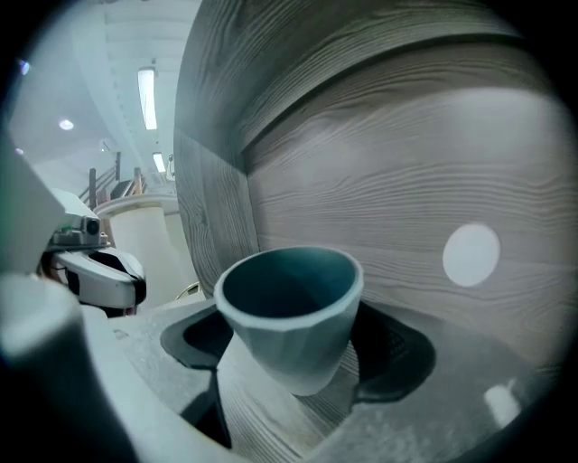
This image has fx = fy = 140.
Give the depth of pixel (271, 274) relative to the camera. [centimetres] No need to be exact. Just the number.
10
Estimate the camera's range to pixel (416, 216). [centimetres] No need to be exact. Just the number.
8
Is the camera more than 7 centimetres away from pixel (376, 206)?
yes
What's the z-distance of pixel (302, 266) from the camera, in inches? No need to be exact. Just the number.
4
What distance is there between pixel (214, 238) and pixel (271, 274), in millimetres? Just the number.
178
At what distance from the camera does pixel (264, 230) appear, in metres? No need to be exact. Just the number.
0.25
